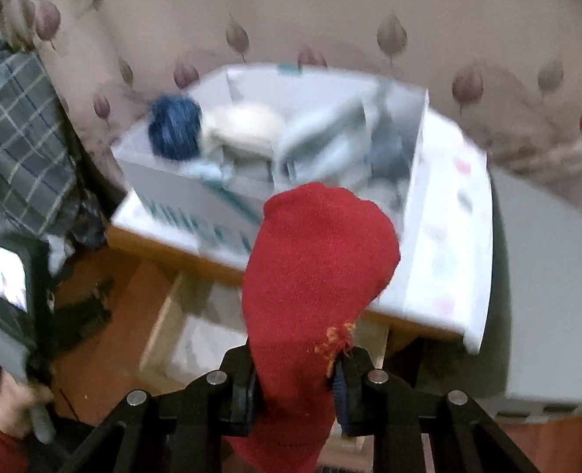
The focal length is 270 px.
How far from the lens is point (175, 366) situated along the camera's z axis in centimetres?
41.8

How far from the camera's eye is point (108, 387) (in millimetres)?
624

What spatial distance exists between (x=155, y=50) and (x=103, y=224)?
2.533ft

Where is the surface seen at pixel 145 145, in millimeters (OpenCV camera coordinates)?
(-167, -108, 266)

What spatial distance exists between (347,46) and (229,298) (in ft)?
1.662

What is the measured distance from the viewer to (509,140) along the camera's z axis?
36.3 centimetres

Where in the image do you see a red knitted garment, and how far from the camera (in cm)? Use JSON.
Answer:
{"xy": [316, 266], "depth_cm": 8.7}

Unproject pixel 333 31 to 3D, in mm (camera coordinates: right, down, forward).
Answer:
(68, -345, 350)

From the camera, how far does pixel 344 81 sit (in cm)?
28.9

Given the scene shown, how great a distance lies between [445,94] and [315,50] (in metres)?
0.239

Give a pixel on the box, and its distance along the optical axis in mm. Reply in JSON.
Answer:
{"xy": [255, 148], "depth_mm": 265}

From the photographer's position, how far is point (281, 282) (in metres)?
0.088

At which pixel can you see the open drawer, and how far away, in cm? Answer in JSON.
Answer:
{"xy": [176, 332], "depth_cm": 44.1}

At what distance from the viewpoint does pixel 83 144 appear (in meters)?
0.619

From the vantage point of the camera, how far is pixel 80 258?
92.7 cm

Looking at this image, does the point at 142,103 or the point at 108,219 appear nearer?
the point at 142,103

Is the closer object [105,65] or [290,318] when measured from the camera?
[290,318]

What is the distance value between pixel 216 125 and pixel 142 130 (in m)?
0.090

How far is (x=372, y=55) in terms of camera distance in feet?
1.194

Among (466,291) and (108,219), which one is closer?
(466,291)
